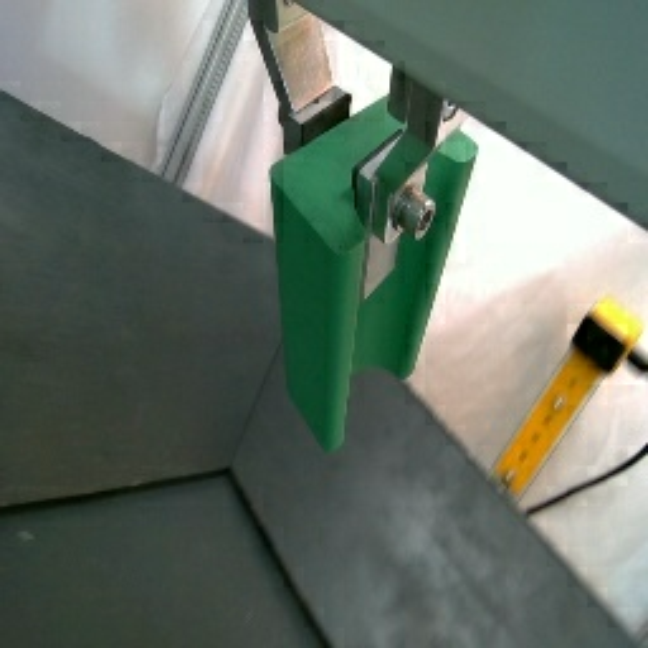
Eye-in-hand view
the spot at pixel (213,530) ↔ the spot at pixel (16,216) distance (cm): 24
depth gap the spot at pixel (644,315) vs the spot at pixel (264,583) (cm): 7
farther target (the spot at pixel (213,530), the spot at pixel (634,418)): spot at pixel (634,418)
the spot at pixel (292,77) distance to camera (cm): 11
depth of the spot at pixel (464,375) (cm): 50
